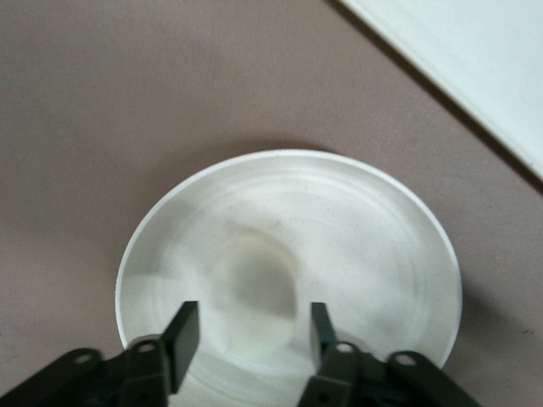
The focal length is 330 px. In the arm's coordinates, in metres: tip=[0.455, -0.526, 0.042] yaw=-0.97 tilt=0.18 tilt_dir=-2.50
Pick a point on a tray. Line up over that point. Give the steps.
Tray: pixel (475, 67)
Spot straight below the gripper: (256, 293)
Gap right in the image ≈ 0.116 m
Gap up in the image ≈ 0.125 m
Image right, in the arm's axes = (cos(yaw), sin(yaw)) = (cos(-0.97), sin(-0.97)) = (0.565, -0.825)
Image up, in the arm's axes = (-sin(yaw), cos(yaw)) = (0.825, 0.565)
Move = gap right * image right + gap up * image up = 0.116 * (0.565, -0.825) + 0.125 * (0.825, 0.565) = (0.169, -0.025) m
Target = tip + move = (0.455, -0.526) + (0.169, -0.025) = (0.624, -0.551) m
Distance to move = sqrt(0.169^2 + (-0.025)^2) = 0.171 m
Lined up before moving (within 0.02 m)? 0.171 >= 0.02, so no
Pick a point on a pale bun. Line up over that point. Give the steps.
Pale bun: pixel (255, 285)
Spot straight below the gripper: (256, 293)
Gap right in the image ≈ 0.000 m
Gap up in the image ≈ 0.005 m
Image right, in the arm's axes = (cos(yaw), sin(yaw)) = (cos(-0.97), sin(-0.97)) = (0.565, -0.825)
Image up, in the arm's axes = (-sin(yaw), cos(yaw)) = (0.825, 0.565)
Move = gap right * image right + gap up * image up = 0.000 * (0.565, -0.825) + 0.005 * (0.825, 0.565) = (0.004, 0.003) m
Target = tip + move = (0.455, -0.526) + (0.004, 0.003) = (0.459, -0.523) m
Distance to move = sqrt(0.004^2 + 0.003^2) = 0.005 m
Lined up before moving (within 0.02 m)? 0.005 < 0.02, so yes
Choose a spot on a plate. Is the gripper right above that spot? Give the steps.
Plate: pixel (382, 229)
Spot straight below the gripper: (256, 293)
Gap right in the image ≈ 0.071 m
Gap up in the image ≈ 0.042 m
Image right, in the arm's axes = (cos(yaw), sin(yaw)) = (cos(-0.97), sin(-0.97)) = (0.565, -0.825)
Image up, in the arm's axes = (-sin(yaw), cos(yaw)) = (0.825, 0.565)
Move = gap right * image right + gap up * image up = 0.071 * (0.565, -0.825) + 0.042 * (0.825, 0.565) = (0.075, -0.035) m
Target = tip + move = (0.455, -0.526) + (0.075, -0.035) = (0.530, -0.561) m
Distance to move = sqrt(0.075^2 + (-0.035)^2) = 0.083 m
Lined up (within 0.02 m)? 0.083 >= 0.02, so no
